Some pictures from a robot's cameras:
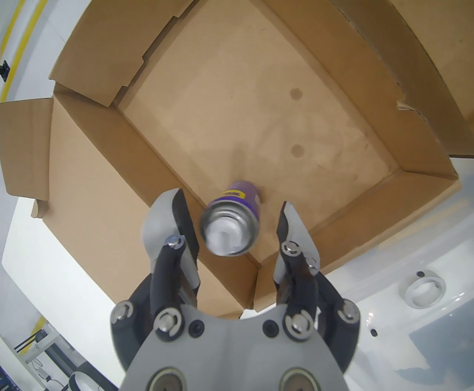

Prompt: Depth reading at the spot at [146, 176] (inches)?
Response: 7.8 inches

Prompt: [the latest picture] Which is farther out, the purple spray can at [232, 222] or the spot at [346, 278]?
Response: The spot at [346, 278]

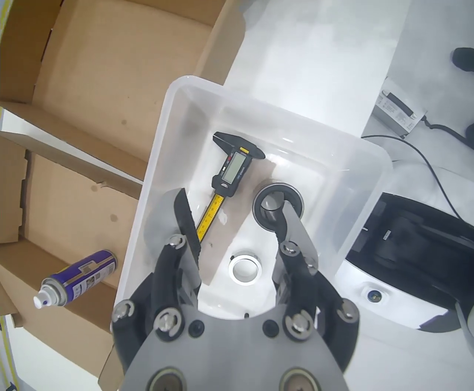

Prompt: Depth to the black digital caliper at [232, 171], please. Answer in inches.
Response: 9.1 inches

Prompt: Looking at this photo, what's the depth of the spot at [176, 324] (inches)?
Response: 2.3 inches

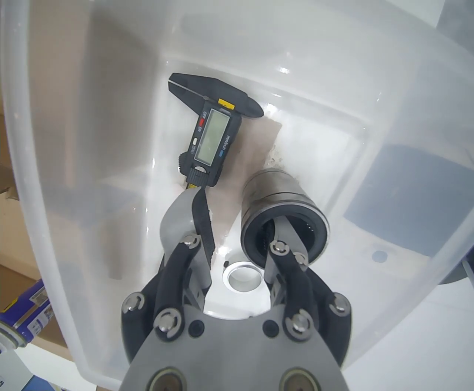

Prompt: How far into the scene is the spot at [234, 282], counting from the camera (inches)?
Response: 7.9 inches

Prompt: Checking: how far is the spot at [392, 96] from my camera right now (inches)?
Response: 5.0 inches

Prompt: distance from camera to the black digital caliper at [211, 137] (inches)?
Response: 5.3 inches

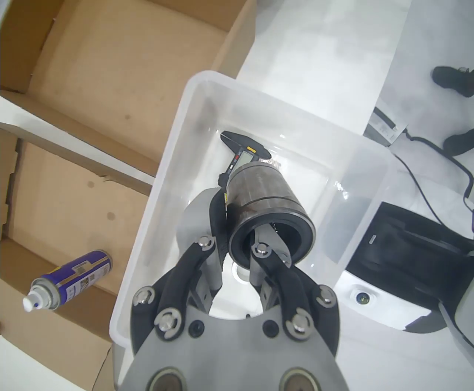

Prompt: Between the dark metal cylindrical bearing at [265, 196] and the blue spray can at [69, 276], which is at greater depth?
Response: The blue spray can

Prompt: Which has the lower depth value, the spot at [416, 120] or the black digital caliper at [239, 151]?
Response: The black digital caliper at [239, 151]

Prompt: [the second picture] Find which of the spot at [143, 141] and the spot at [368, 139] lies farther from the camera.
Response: The spot at [368, 139]

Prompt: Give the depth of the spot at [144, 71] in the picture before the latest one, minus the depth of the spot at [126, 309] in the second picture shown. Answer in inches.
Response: 1.8 inches

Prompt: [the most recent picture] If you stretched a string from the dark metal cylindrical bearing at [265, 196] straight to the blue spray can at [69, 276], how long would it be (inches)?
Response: 10.5 inches

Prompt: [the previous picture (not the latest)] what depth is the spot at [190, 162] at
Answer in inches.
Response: 5.6 inches

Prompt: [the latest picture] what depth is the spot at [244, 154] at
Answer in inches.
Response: 9.2 inches

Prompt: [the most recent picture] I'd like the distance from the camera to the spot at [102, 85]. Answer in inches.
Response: 9.7 inches

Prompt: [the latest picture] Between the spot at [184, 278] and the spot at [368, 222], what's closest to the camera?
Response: The spot at [184, 278]

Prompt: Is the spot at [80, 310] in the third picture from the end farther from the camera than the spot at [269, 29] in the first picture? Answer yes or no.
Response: Yes

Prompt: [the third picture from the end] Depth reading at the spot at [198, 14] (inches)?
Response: 8.1 inches

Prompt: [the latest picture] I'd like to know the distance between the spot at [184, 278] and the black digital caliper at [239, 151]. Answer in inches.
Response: 7.3 inches

